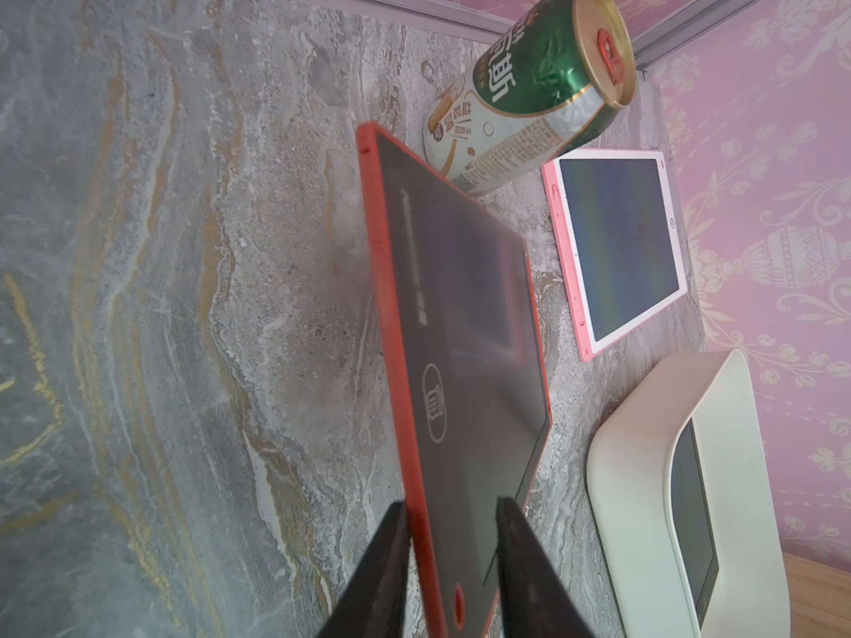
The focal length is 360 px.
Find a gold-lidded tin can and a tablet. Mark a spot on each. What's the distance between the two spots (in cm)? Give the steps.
Gold-lidded tin can: pixel (549, 85), depth ≈ 16.2 cm
Tablet: pixel (609, 195), depth ≈ 39.0 cm
Gap in the image plane ≈ 12.8 cm
Depth gap = 39.0 - 16.2 = 22.8 cm
Distance = √(gap in the image plane² + depth gap²) = √(12.8² + 22.8²) = 26.1 cm
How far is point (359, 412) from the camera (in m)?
0.198
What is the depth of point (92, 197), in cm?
13.8
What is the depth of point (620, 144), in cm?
42.6
